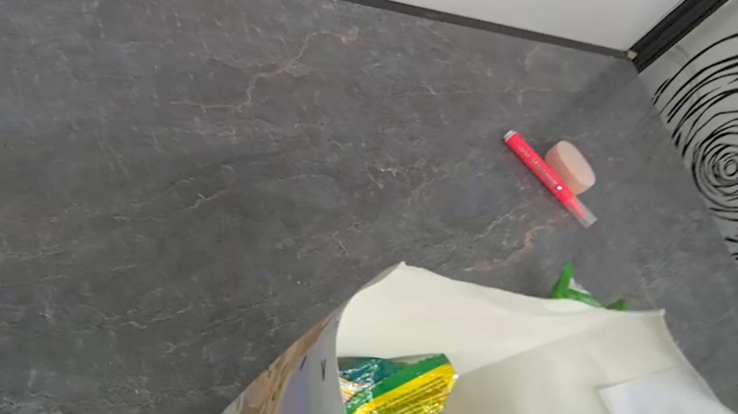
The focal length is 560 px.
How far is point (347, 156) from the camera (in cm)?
55.3
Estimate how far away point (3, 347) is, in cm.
36.7
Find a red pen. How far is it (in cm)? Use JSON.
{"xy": [529, 157], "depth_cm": 64.1}
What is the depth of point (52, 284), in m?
0.397
